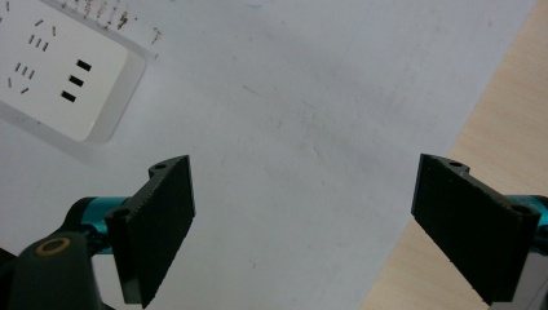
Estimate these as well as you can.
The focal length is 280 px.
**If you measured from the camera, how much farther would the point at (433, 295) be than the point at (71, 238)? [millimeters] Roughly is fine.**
197

